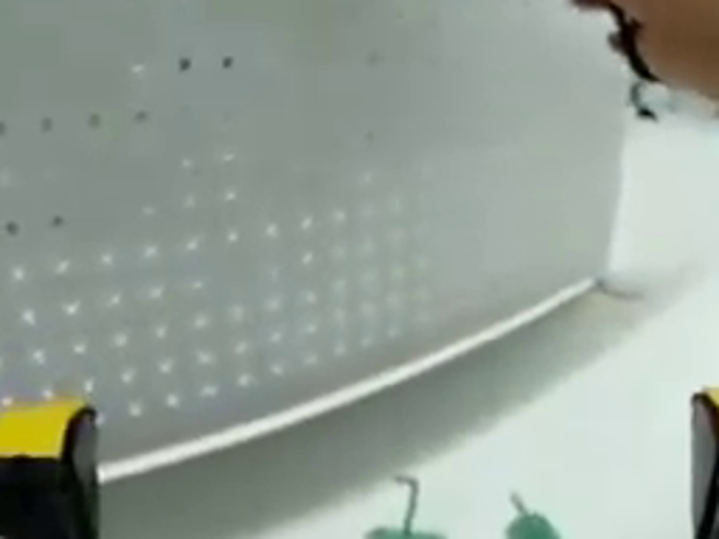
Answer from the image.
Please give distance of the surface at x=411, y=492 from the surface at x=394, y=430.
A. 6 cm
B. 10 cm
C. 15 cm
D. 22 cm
A.
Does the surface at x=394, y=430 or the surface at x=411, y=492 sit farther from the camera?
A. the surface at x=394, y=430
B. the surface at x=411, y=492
A.
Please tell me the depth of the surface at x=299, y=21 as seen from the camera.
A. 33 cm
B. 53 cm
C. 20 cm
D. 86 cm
A.
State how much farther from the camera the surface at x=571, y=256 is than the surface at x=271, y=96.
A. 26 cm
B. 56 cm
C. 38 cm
A.
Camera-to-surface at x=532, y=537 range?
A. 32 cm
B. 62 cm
A.
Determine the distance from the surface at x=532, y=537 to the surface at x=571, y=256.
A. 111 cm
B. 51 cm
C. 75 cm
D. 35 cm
D.
